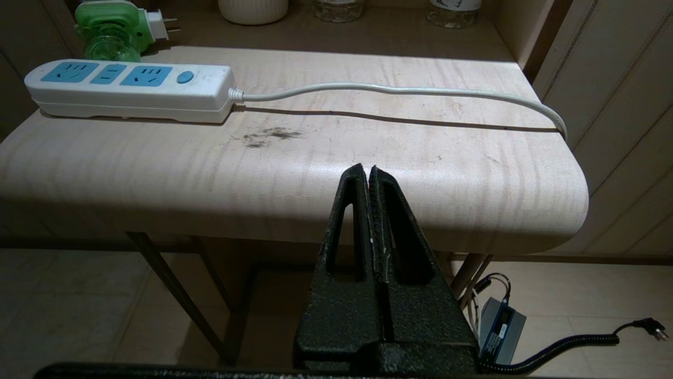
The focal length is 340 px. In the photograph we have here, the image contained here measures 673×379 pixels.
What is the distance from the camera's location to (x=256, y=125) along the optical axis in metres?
0.294

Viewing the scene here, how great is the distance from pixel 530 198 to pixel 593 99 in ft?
1.881

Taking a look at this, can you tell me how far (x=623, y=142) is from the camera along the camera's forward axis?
758 millimetres

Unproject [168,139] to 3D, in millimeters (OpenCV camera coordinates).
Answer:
(-142, -43, 282)

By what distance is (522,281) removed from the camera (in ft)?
3.687

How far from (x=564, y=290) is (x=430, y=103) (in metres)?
1.098

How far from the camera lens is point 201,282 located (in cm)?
112.4

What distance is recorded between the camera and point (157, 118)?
0.302m

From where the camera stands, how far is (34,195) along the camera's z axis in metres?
0.282

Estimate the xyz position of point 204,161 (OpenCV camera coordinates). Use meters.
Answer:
(-0.106, -0.023, 0.270)

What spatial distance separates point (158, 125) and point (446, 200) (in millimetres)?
250

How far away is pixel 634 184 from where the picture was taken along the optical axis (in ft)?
2.861

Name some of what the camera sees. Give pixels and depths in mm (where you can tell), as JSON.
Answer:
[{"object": "pale wood-grain table", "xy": [336, 173]}, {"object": "power strip", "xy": [129, 89], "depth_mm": 290}]

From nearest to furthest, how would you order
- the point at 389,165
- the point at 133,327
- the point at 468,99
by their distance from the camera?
the point at 389,165
the point at 468,99
the point at 133,327

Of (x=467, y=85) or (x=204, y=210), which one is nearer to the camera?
(x=204, y=210)

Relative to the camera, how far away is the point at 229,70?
0.998ft

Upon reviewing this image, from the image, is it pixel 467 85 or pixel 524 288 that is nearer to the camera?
pixel 467 85
